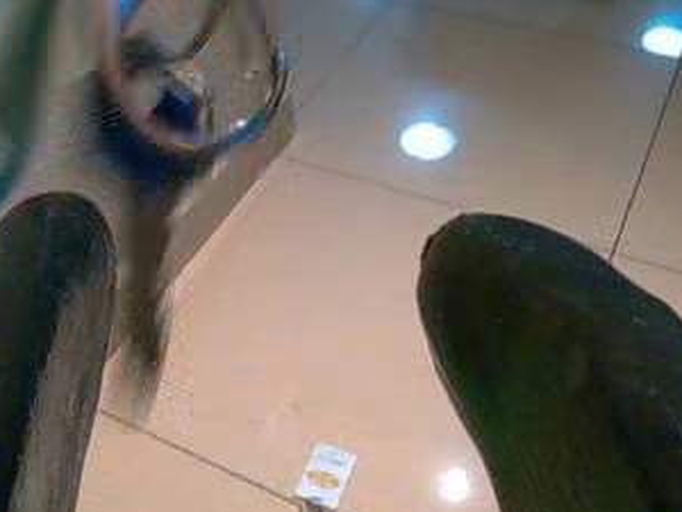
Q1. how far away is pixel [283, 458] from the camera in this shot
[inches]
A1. The camera is 42.1 inches from pixel [283, 458].

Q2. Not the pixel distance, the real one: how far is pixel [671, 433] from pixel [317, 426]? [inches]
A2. Somewhere around 41.3 inches.

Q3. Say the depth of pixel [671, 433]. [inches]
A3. About 2.7 inches from the camera.

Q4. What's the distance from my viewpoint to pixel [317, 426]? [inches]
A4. The camera is 43.3 inches from pixel [317, 426].

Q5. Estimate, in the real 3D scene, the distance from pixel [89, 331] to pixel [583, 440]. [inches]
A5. roughly 1.8 inches

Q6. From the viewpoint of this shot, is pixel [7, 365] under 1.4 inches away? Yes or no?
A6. No.

